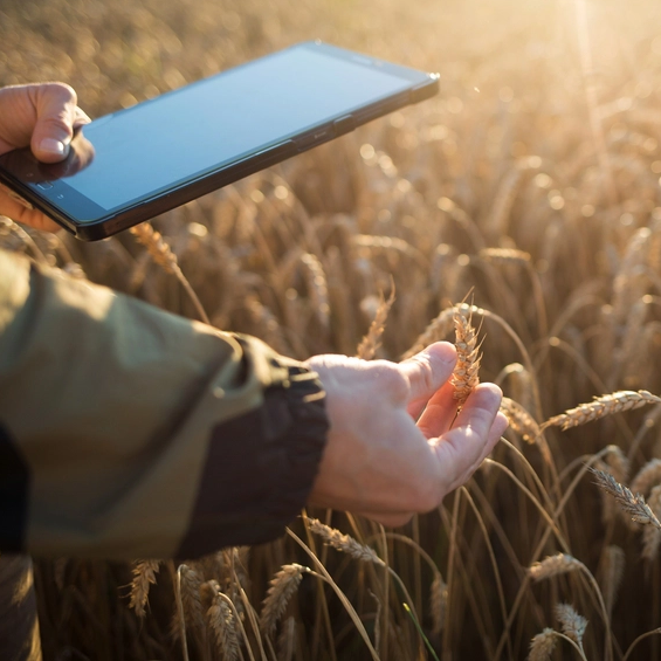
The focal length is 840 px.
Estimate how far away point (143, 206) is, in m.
0.639
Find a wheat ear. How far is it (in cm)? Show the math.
Pixel: (600, 408)
Opposite edges: (541, 426), (655, 396)
Apparent span = sqrt((655 - 541)**2 + (426 - 396)**2) = 118 px
True span ~ 8.3 cm
Depth = focal length * true span / apparent span = 840 * 8.3 / 118 = 59.1 cm
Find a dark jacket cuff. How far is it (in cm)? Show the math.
Pixel: (261, 467)
Opposite edges: (195, 556), (315, 373)
Apparent span = sqrt((315 - 195)**2 + (556 - 373)**2) = 219 px
True span ~ 11.2 cm
Depth = focal length * true span / apparent span = 840 * 11.2 / 219 = 43.0 cm
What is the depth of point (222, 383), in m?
0.422
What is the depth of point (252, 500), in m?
0.431
